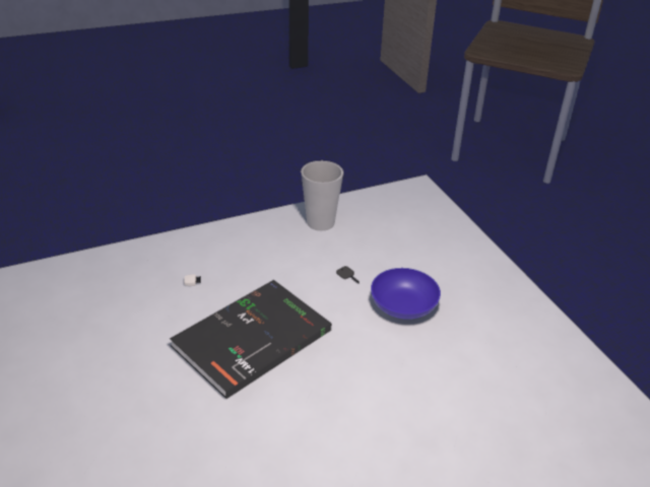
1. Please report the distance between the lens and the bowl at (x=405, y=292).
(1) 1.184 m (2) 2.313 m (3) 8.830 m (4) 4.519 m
(1) 1.184 m
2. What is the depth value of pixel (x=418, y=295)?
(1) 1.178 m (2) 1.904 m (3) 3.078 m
(1) 1.178 m
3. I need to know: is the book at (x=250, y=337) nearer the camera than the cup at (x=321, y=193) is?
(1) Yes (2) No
(1) Yes
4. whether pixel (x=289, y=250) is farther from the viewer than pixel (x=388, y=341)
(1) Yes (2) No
(1) Yes
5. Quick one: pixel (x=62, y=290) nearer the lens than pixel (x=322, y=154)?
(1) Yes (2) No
(1) Yes
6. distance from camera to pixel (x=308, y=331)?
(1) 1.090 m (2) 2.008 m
(1) 1.090 m
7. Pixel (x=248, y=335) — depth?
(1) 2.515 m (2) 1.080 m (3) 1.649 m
(2) 1.080 m
